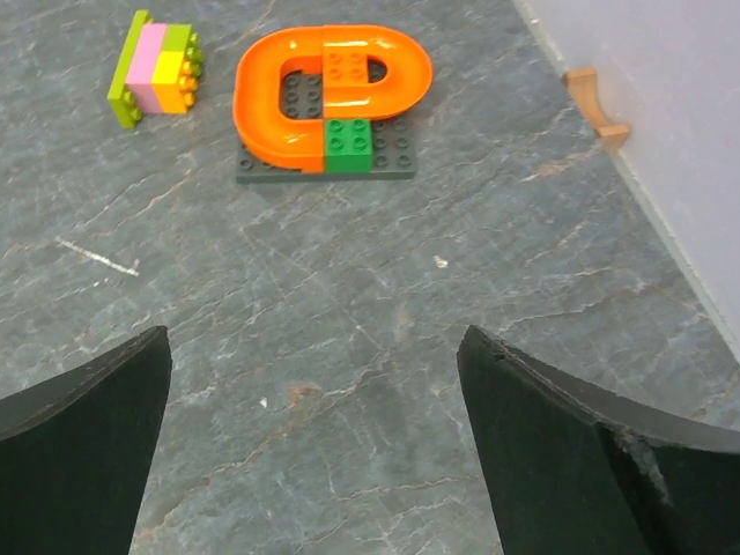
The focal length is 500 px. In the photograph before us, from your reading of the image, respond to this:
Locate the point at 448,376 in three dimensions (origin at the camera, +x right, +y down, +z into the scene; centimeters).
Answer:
(4.5, 5.8, 30.1)

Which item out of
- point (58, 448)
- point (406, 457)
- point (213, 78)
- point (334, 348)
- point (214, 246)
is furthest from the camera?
point (213, 78)

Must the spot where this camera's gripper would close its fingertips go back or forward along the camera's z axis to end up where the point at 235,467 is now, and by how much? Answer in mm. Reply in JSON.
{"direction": "forward", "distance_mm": 121}

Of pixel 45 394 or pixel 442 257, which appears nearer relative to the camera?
pixel 45 394

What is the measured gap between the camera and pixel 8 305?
300mm

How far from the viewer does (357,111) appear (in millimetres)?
351

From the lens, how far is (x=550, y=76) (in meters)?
0.41

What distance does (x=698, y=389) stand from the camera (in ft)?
1.01

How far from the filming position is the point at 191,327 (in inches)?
11.91

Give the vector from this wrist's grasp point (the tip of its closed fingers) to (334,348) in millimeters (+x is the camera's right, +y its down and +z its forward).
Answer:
(-5, 26, 155)

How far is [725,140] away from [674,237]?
6.9cm

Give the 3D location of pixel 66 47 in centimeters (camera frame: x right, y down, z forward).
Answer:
(-26.2, -19.8, 40.4)

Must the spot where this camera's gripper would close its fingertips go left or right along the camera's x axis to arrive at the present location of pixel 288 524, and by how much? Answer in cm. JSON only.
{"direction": "left", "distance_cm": 2.6}

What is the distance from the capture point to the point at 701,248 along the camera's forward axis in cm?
35.4

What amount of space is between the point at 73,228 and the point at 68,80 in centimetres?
14.9

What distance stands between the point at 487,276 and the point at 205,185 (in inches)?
8.07

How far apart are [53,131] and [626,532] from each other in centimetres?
43.2

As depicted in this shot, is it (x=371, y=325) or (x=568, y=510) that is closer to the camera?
(x=568, y=510)

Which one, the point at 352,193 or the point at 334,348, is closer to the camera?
the point at 334,348

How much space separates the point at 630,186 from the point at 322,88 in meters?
0.24

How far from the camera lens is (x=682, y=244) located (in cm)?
36.3

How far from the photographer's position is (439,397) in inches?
11.60

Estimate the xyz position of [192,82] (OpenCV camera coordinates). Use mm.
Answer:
(-137, -151, 373)

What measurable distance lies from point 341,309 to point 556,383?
22.0 cm

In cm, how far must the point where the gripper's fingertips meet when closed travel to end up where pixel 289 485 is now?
15.5

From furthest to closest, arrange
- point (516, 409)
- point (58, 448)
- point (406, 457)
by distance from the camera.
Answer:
point (406, 457)
point (516, 409)
point (58, 448)

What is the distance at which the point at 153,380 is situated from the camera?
0.418 ft
